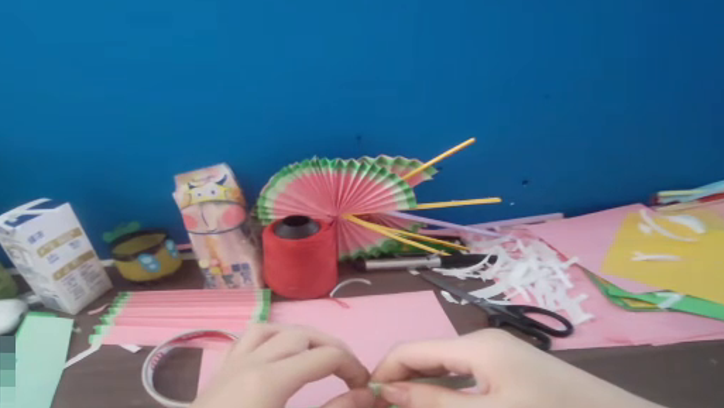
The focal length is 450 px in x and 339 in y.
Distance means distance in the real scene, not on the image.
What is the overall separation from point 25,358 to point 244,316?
7.13 inches

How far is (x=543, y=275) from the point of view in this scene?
1.474ft

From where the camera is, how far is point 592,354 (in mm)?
361

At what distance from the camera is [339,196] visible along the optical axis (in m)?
0.410

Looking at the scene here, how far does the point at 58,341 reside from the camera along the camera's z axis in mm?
328

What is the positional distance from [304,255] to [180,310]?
131mm

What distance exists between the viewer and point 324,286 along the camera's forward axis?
16.22 inches

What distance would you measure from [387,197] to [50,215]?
0.287 metres

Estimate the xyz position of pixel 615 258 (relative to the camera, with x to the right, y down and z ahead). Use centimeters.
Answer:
(24.7, 7.5, 48.4)

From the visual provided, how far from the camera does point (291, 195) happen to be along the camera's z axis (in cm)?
41.3

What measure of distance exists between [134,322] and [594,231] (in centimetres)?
48.4

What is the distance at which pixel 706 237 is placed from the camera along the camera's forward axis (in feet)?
1.690

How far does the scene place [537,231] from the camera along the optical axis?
0.534 m

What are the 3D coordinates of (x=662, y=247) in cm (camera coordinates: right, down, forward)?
(29.6, 6.1, 50.0)

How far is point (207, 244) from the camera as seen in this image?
41.9cm

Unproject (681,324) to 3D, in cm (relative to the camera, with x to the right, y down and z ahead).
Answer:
(25.8, 13.4, 39.9)

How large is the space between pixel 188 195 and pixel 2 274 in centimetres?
20.6

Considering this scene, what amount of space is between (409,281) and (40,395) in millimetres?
338
